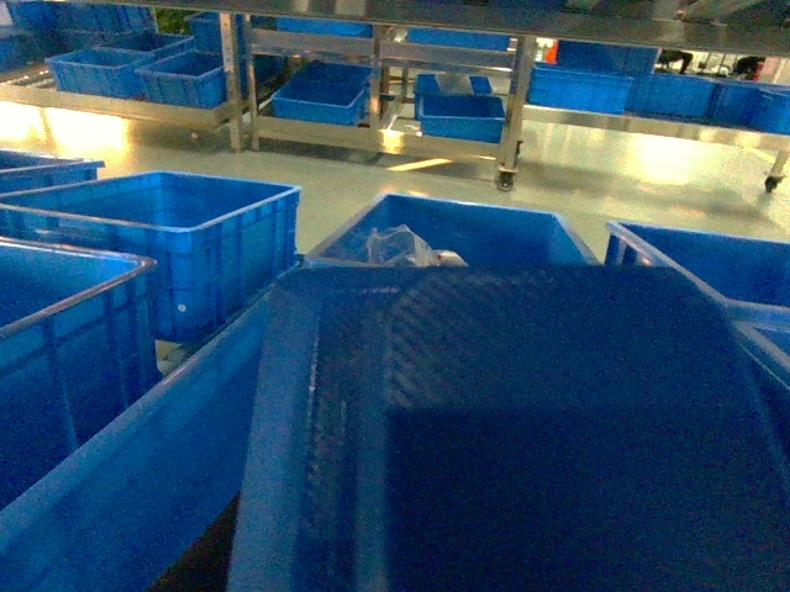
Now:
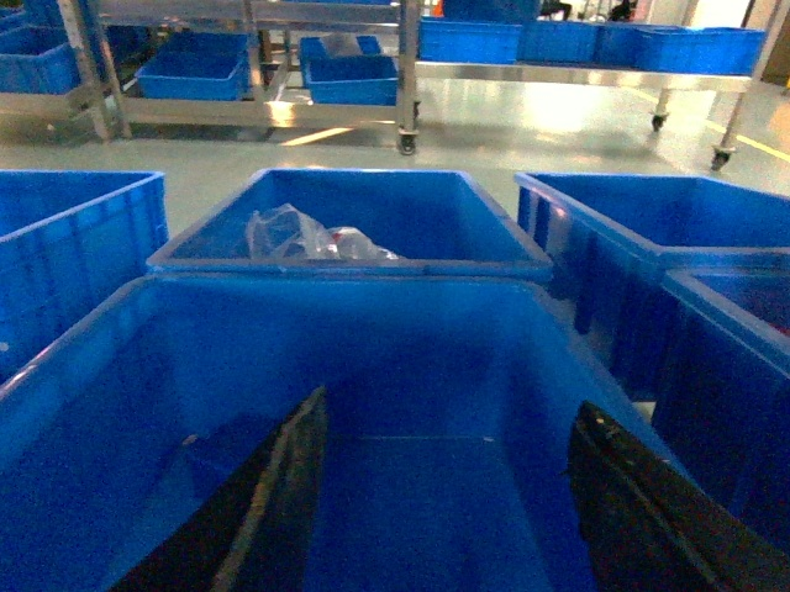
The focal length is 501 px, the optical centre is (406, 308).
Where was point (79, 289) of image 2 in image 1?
[234, 273]
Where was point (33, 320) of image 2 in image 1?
[204, 291]
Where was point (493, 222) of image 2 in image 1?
[580, 261]
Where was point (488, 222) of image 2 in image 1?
[575, 261]
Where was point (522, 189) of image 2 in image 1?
[612, 236]
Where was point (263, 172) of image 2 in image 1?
[383, 195]
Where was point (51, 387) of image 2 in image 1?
[253, 332]
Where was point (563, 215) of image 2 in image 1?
[646, 263]
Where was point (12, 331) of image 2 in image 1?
[190, 296]
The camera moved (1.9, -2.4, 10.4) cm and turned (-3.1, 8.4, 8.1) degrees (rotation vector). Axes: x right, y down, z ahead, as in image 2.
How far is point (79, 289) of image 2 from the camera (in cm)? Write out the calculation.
Match in image 1: (234, 273)
Lens distortion: small
Corrected for the turn = (234, 273) rotated by (3.1, -8.4, -8.1) degrees = (141, 274)
Parallax in x = 141 - 79 = 62 px
Pixels from centre = 141 - 406 = -265 px
Depth = (focal length · move right - pixels from centre · move ahead) / parallax = (501 · 1.9 - (-265) · 10.4) / 62 = (951.9 - (-2756)) / 62 = 3707.9 / 62 = 59.8 cm
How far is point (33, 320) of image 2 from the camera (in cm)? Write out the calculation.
Match in image 1: (204, 291)
Lens distortion: small
Corrected for the turn = (204, 291) rotated by (3.1, -8.4, -8.1) degrees = (110, 298)
Parallax in x = 110 - 33 = 77 px
Pixels from centre = 110 - 406 = -296 px
Depth = (focal length · move right - pixels from centre · move ahead) / parallax = (501 · 1.9 - (-296) · 10.4) / 77 = (951.9 - (-3078.4)) / 77 = 4030.3 / 77 = 52.3 cm
